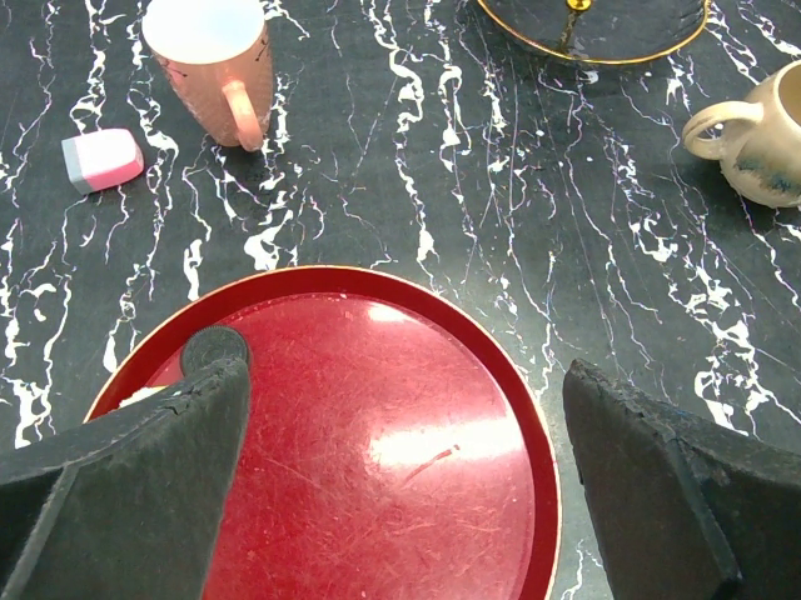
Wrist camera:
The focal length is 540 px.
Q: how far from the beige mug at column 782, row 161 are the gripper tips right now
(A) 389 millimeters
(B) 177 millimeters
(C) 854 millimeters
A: A
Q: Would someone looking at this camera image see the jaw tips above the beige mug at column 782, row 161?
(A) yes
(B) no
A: B
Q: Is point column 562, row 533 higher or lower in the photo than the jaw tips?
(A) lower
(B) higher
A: A
